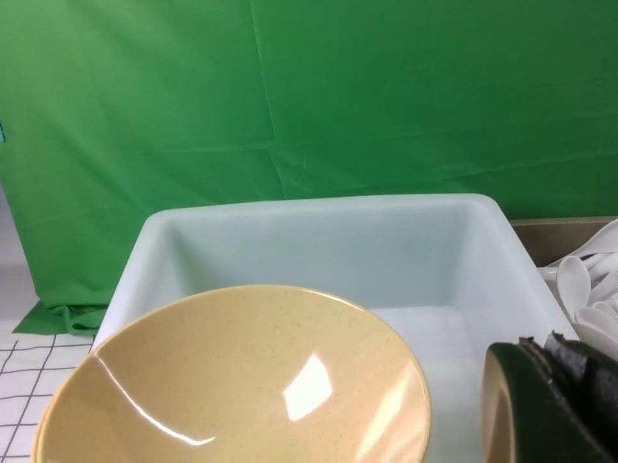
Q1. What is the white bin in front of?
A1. The white bin is in front of a green cloth.

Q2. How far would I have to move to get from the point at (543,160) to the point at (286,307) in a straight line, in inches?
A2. Looks like 17.1 in.

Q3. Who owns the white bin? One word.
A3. Unknown

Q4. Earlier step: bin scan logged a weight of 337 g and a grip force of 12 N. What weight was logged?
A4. 337 g

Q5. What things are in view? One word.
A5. Bowl, bin, spoons, cloth, gripper

